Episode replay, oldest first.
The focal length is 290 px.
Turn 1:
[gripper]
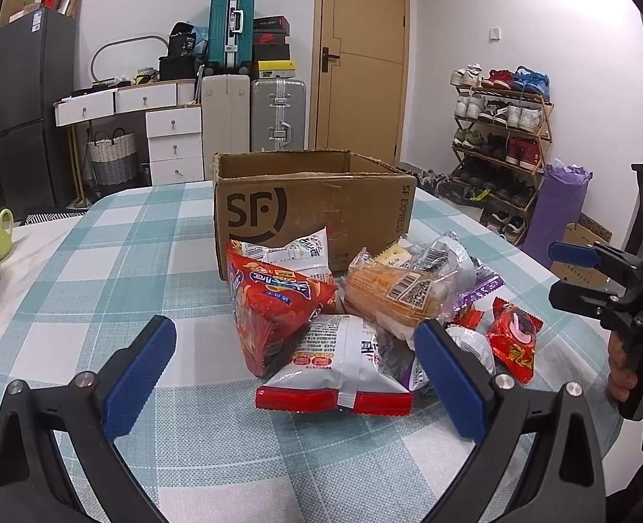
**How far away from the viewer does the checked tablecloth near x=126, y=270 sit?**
roughly 0.33 metres

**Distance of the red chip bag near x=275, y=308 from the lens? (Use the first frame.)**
roughly 0.18 metres

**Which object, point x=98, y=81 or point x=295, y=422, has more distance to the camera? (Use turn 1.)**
point x=98, y=81

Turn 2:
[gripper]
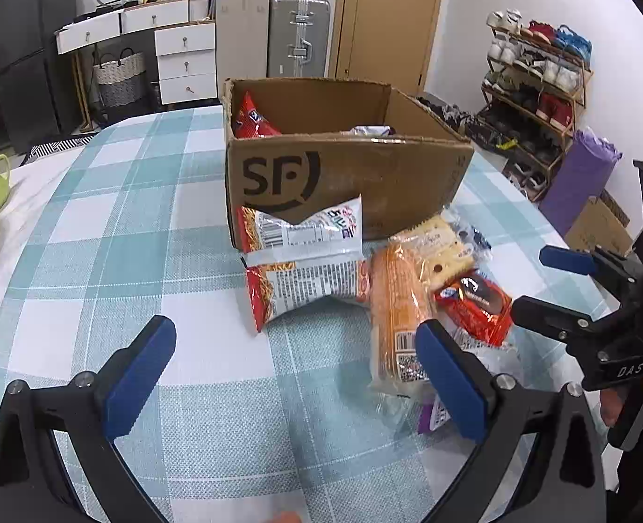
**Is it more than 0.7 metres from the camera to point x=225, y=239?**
no

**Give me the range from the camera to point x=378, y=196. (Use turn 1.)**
roughly 0.31 metres

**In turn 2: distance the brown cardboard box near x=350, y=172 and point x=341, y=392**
roughly 0.18 metres

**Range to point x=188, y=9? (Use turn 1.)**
roughly 1.56 metres

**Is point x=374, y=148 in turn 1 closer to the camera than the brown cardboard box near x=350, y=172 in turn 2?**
no

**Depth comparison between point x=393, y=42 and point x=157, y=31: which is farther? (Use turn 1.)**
point x=393, y=42

